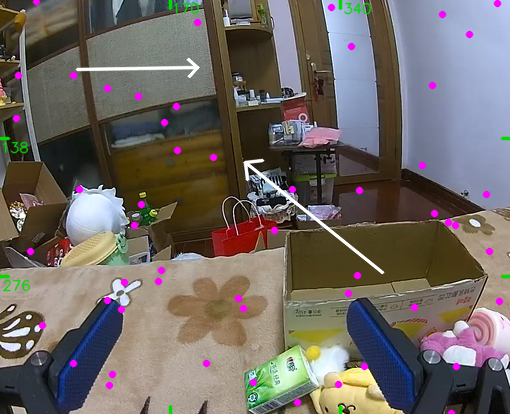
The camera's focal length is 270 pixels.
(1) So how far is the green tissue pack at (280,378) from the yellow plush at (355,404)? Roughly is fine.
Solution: 8 cm
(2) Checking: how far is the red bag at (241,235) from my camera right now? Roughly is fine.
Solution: 92 cm
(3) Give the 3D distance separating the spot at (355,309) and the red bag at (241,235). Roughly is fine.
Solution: 83 cm
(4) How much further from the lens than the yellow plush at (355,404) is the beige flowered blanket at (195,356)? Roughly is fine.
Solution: 13 cm
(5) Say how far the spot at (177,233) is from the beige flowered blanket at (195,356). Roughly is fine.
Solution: 128 cm
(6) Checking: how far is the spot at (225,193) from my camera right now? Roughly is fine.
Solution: 149 cm
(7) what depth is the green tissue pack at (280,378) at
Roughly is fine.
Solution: 23 cm
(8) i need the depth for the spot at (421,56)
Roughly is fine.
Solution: 155 cm
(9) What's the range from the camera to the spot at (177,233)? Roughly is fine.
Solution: 152 cm
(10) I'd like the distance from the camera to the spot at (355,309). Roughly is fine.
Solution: 10 cm
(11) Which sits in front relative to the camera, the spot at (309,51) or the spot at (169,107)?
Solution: the spot at (169,107)
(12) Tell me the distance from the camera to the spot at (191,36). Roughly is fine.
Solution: 109 cm
